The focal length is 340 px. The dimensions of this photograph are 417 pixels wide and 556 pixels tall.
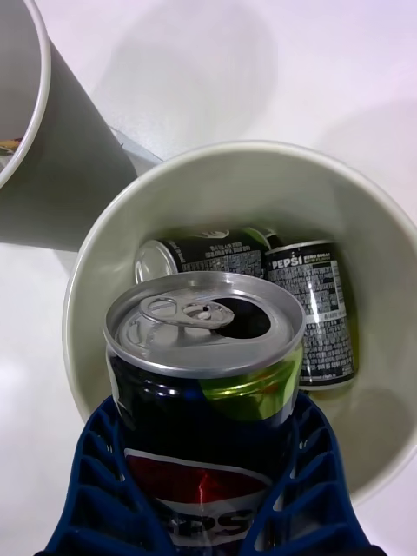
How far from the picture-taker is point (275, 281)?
0.252 metres

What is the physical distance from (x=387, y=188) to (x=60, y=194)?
0.353 m

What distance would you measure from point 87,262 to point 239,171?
11.0cm

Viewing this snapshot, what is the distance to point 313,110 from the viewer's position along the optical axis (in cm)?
41.9

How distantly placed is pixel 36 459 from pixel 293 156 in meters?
0.468

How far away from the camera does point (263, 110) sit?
0.430m

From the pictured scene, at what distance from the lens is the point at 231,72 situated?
1.450 ft

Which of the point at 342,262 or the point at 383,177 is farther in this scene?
the point at 383,177

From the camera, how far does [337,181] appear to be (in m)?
0.186

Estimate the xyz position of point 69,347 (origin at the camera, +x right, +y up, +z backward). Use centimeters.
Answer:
(-7.9, -4.0, -20.0)

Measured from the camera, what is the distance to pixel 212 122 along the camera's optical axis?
0.440 metres

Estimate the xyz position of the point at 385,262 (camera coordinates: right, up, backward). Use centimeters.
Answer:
(11.0, 1.1, -20.7)

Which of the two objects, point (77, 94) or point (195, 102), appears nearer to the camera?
point (77, 94)

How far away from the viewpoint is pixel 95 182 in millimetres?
325

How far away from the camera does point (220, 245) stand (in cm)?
25.7

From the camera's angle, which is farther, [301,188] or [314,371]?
[314,371]

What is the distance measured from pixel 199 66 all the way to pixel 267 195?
1.034ft
